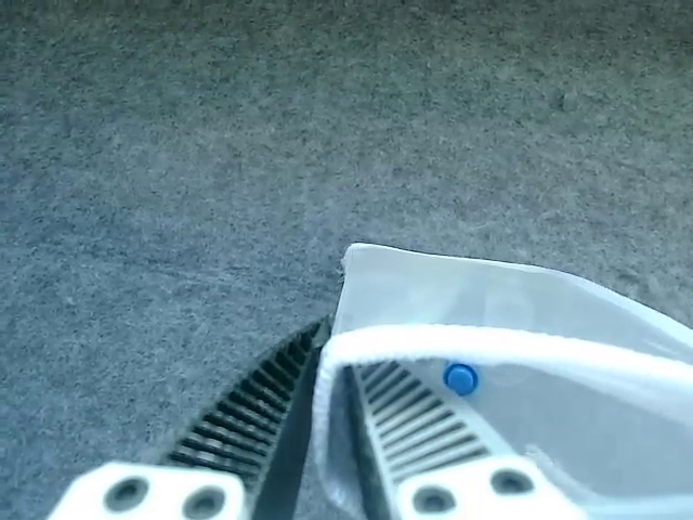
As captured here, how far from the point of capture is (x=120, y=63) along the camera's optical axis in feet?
1.131

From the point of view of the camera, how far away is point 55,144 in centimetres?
32.4

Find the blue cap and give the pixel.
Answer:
(459,377)

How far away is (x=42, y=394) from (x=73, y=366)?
2.1 centimetres

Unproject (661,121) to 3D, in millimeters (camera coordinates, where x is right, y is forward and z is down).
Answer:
(212, 330, -92)

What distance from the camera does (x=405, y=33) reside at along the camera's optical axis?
0.352 meters

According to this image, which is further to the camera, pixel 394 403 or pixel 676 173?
pixel 676 173

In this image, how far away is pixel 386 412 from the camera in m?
0.100

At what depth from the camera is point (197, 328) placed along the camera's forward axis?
28.6cm

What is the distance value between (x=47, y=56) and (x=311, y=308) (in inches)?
10.39

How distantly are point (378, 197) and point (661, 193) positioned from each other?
0.591ft

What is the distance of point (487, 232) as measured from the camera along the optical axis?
0.997ft

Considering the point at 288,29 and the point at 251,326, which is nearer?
the point at 251,326

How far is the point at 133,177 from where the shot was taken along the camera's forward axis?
1.039 ft

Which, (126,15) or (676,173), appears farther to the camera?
(126,15)

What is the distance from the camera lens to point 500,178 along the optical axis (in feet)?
1.035

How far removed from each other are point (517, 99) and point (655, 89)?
0.319 ft

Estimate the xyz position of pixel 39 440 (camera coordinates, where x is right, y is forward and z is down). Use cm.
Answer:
(-16.7, 26.7, 9.9)
